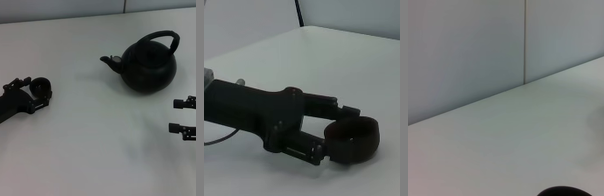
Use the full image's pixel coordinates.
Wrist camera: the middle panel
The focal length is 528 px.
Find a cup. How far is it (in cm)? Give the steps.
Location: (353, 140)
Edges: (324, 144), (379, 137)
Apparent size = sqrt((379 - 324)^2 + (144 - 137)^2) = 55 px
Actual size: about 5.0 cm
Distance = focal length * actual size / apparent size = 528 * 5.0 / 55 = 48.0 cm
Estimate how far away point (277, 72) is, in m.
0.798
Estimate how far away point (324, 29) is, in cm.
99.1
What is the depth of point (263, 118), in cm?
48.3
